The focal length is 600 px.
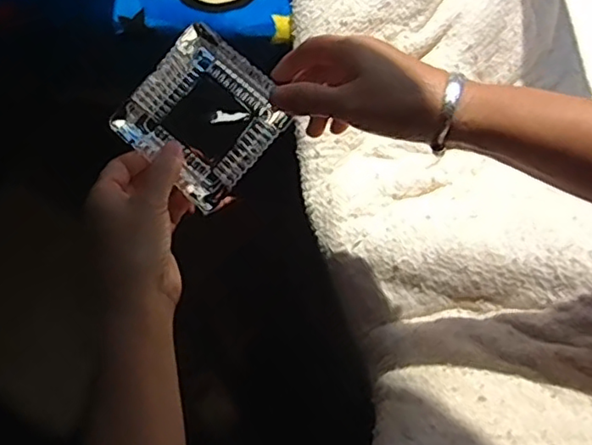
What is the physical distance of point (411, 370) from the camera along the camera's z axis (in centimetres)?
47.3

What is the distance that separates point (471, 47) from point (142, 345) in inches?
16.79

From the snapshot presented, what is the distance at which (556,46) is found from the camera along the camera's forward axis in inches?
26.10

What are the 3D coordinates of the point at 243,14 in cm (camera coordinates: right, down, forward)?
(-5.5, -21.9, 59.5)

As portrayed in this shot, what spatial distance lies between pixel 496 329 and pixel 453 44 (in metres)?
0.276

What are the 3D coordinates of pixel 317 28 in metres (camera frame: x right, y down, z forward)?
(0.020, -0.193, 0.574)

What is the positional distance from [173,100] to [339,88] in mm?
140

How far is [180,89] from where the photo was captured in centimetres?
44.6

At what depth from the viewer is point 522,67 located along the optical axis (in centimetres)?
63.3

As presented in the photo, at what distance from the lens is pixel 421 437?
1.406 feet

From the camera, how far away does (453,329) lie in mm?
489

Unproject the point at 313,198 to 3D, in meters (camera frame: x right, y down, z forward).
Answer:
(0.013, -0.027, 0.581)

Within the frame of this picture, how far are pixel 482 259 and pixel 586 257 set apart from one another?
0.068 metres

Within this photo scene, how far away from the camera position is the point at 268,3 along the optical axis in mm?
599

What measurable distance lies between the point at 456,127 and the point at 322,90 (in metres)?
0.084

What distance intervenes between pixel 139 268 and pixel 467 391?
22.9 cm

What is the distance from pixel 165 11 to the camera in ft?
1.900

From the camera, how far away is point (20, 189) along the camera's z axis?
102.3cm
